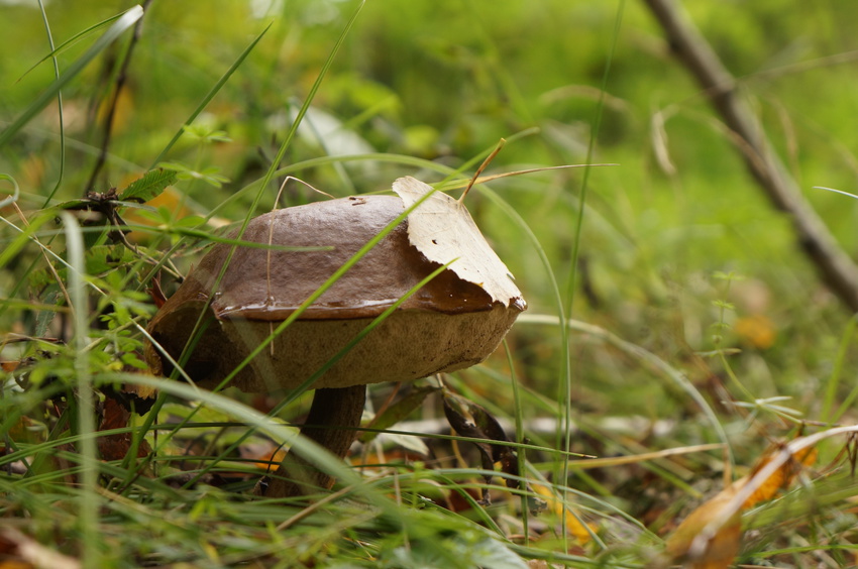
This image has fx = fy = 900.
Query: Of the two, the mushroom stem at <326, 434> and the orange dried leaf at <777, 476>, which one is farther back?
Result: Probably the orange dried leaf.
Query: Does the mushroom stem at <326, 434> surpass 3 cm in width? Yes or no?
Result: No
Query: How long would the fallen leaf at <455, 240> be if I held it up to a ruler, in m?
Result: I'd guess 0.045 m.
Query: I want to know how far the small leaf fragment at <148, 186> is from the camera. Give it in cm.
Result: About 23.8 cm.
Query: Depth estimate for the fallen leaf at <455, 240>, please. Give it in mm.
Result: About 225 mm.
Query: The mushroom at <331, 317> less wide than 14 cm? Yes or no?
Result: Yes
